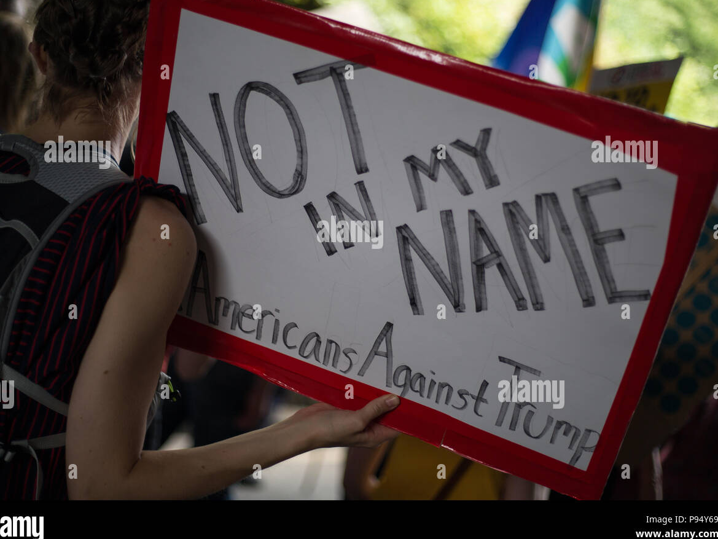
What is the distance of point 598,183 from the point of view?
44.8 inches

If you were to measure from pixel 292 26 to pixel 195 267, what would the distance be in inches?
20.2

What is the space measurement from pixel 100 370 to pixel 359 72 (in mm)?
666

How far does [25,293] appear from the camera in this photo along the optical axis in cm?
105

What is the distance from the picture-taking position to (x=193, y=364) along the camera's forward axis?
3273 millimetres

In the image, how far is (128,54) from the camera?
1.27m

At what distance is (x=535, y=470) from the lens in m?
1.31

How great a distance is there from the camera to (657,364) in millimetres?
1821

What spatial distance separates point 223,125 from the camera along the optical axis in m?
1.30

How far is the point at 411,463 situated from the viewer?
6.75 ft

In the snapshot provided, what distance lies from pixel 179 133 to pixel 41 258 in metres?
0.40

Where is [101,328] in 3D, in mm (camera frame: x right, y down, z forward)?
(-401, 92, 1060)

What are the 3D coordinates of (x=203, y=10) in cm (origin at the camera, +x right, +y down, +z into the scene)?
(-30, -49, 129)

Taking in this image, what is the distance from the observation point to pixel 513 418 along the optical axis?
130cm

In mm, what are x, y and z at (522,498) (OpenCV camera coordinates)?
(487, 681, 2056)

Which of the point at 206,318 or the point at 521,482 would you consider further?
the point at 521,482

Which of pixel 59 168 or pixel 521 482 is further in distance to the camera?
pixel 521 482

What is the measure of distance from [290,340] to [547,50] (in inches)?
56.0

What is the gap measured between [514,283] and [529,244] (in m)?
0.08

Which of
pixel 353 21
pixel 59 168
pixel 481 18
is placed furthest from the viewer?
pixel 481 18

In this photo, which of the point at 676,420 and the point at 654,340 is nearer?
the point at 654,340

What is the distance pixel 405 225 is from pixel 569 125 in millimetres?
333

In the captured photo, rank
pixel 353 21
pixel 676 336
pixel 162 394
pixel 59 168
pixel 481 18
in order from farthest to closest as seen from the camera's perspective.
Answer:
pixel 481 18
pixel 353 21
pixel 676 336
pixel 162 394
pixel 59 168
